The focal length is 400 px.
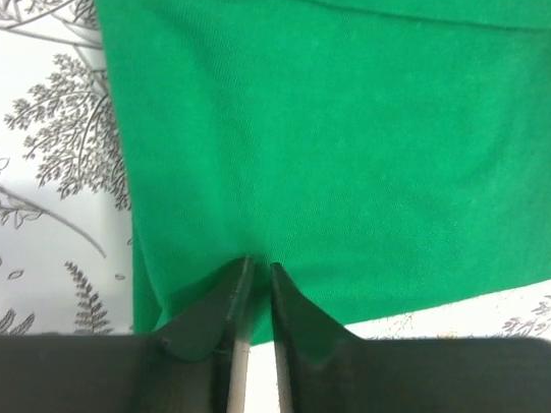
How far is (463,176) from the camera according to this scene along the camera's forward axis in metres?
0.177

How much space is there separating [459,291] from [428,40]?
4.74 inches

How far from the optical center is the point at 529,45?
0.546 feet

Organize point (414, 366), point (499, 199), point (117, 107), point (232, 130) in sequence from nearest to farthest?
point (414, 366) < point (117, 107) < point (232, 130) < point (499, 199)

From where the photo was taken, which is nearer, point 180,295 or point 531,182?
point 180,295

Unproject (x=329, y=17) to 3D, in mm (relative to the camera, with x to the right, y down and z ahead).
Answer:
(18, -62, 132)

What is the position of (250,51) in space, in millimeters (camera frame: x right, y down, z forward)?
(-8, -48, 125)

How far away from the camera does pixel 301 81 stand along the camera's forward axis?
0.137 metres

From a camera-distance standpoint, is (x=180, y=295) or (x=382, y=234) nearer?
(x=180, y=295)

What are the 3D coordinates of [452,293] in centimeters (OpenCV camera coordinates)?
(8.8, 4.3, 19.8)

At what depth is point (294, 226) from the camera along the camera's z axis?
0.153 metres

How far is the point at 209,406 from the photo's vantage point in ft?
0.199

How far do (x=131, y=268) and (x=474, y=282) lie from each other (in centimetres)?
16.3

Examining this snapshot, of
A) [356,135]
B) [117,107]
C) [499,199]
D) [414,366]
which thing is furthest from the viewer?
[499,199]

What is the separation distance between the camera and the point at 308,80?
138 millimetres

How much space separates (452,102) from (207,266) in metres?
0.116

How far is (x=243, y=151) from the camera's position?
136 mm

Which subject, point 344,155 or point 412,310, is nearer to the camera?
point 344,155

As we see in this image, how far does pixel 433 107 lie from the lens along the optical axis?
16.0 cm

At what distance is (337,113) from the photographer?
0.481ft

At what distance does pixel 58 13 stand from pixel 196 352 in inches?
3.68

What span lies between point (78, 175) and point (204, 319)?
0.206ft
